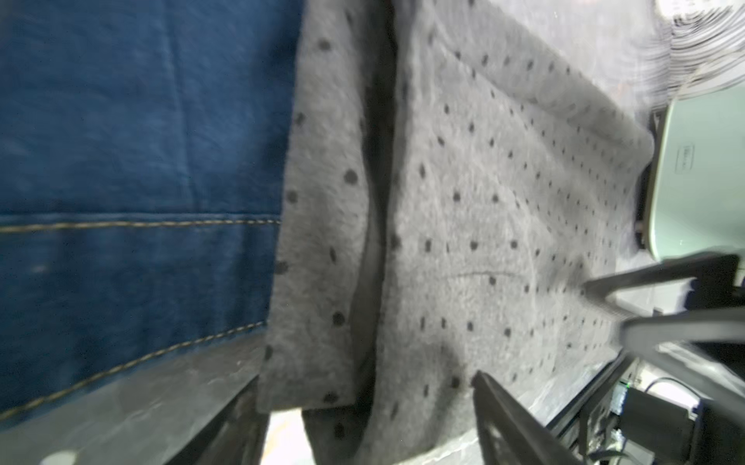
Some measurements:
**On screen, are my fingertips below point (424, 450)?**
no

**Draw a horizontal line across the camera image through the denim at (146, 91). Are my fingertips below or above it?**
below

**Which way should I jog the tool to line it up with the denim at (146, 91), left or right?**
left

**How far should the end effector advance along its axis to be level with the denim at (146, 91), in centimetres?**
1.8

